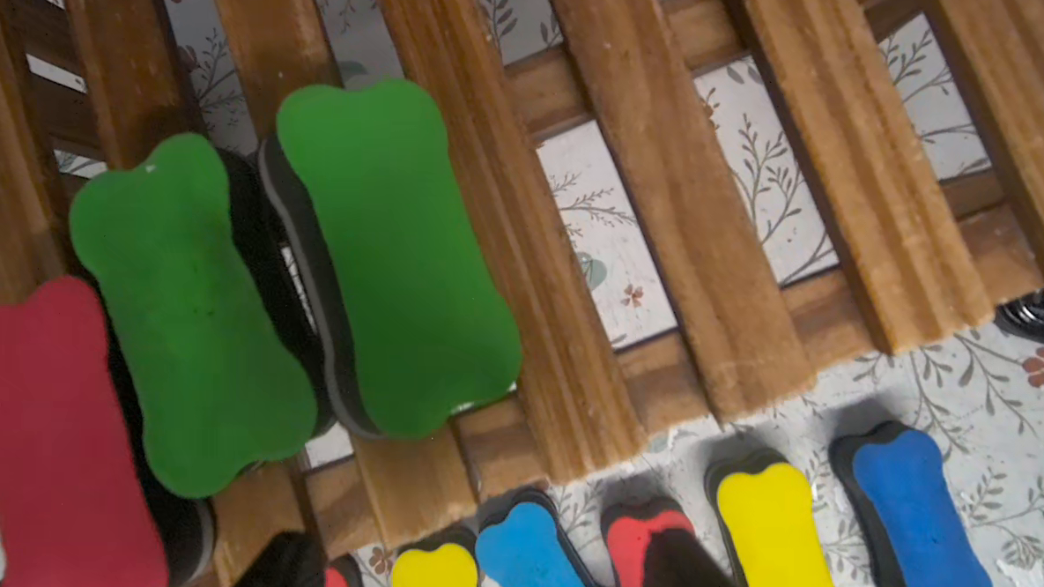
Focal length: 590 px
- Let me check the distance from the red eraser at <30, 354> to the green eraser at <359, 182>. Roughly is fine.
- About 8 centimeters
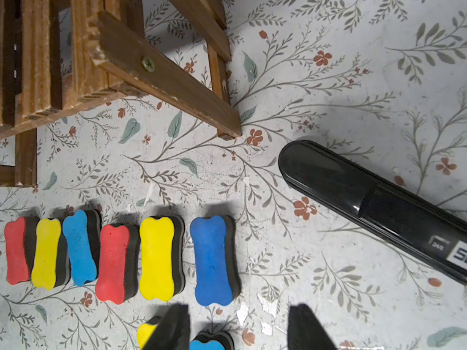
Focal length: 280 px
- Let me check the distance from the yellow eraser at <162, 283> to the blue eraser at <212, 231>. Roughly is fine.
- About 7 centimeters
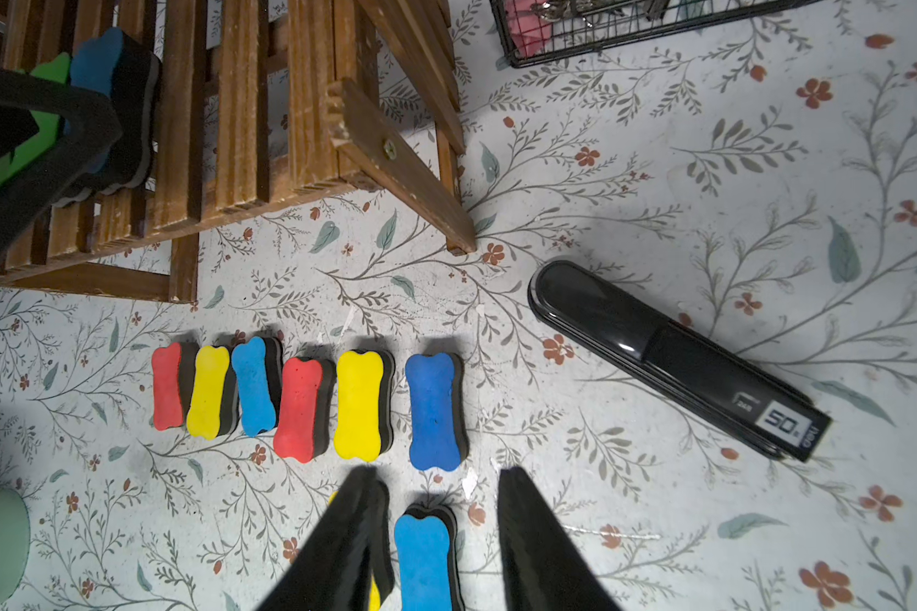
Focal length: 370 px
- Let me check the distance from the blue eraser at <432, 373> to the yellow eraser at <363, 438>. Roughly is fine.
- About 7 centimeters
